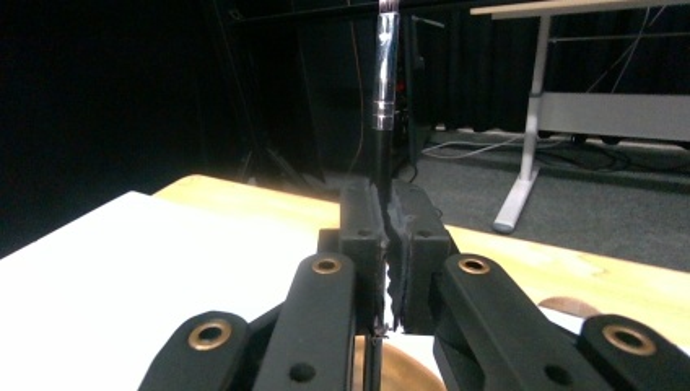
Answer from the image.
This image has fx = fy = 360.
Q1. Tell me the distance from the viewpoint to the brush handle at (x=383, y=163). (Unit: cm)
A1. 9.6 cm

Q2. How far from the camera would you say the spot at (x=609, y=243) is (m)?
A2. 1.199 m

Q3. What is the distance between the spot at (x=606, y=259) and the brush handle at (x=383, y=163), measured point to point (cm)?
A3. 31.1 cm

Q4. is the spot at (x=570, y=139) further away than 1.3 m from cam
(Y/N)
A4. Y

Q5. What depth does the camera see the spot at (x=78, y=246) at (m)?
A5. 0.401 m

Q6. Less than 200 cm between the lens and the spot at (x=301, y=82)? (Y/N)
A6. Y

